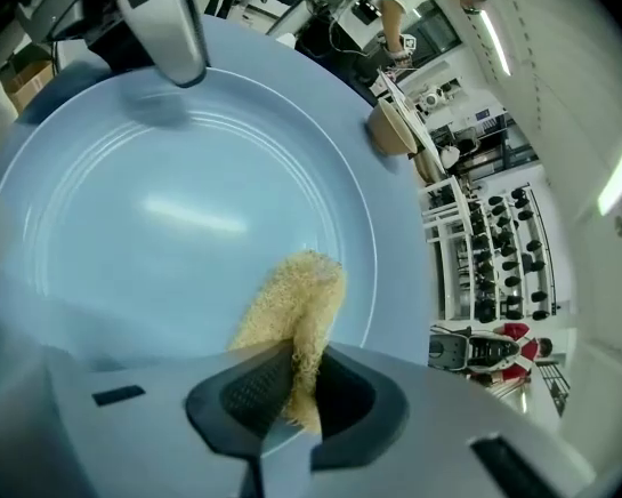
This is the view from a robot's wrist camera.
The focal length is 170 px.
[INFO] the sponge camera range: 11.4 cm
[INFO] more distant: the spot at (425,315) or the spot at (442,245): the spot at (442,245)
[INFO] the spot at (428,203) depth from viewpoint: 289.6 cm
